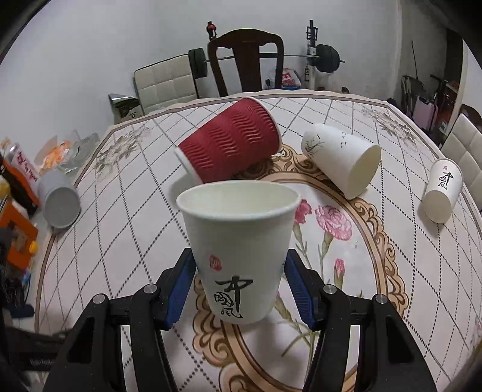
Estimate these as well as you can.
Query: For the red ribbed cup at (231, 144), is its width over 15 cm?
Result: no
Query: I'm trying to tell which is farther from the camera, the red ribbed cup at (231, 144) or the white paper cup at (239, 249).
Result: the red ribbed cup
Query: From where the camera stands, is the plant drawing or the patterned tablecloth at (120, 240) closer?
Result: the plant drawing
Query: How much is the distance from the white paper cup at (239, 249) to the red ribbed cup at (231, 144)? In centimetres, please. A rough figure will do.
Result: approximately 14 cm
